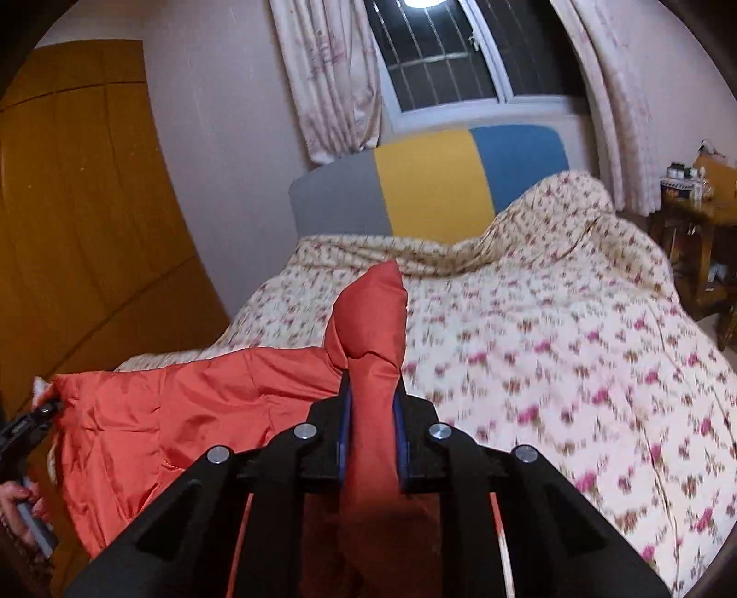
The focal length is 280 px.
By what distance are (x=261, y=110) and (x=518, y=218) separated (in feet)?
4.365

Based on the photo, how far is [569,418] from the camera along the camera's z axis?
24.7cm

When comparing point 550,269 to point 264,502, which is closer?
point 264,502

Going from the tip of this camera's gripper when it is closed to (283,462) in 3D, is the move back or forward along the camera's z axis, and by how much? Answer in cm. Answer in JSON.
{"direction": "back", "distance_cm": 6.4}

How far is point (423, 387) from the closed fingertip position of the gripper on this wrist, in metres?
0.264

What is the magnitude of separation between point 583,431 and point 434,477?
287 mm

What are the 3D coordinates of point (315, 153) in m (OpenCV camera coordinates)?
(-0.234, -0.703, 1.138)

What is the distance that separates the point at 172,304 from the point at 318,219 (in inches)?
43.04

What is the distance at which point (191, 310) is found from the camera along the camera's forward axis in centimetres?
157.9

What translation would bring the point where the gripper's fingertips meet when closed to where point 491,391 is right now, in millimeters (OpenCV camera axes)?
(156, 68, 199)

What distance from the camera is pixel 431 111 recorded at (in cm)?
110.9

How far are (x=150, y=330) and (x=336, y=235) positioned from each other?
1.176 metres

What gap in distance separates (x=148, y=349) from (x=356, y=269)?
1.232 meters

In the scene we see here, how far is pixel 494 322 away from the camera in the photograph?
433 millimetres

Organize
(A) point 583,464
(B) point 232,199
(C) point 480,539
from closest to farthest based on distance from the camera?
1. (C) point 480,539
2. (A) point 583,464
3. (B) point 232,199

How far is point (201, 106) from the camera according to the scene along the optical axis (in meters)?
1.153

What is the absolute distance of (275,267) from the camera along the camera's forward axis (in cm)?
162.0

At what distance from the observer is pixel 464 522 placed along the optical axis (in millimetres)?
46

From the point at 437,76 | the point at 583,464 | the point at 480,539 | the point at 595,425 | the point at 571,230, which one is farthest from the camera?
the point at 437,76

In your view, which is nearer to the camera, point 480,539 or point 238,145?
point 480,539

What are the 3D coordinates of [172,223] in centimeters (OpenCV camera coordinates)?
(-126.1, -55.4, 146.8)

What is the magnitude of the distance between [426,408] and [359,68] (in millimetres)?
1290

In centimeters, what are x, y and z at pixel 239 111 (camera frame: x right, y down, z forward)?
(-69.8, -108.3, 116.0)

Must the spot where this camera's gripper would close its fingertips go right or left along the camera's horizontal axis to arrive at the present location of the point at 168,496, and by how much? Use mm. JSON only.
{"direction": "left", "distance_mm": 50}

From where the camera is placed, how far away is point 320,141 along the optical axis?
1110mm

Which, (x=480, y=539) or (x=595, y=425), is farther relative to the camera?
(x=595, y=425)

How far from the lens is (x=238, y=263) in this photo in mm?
1664
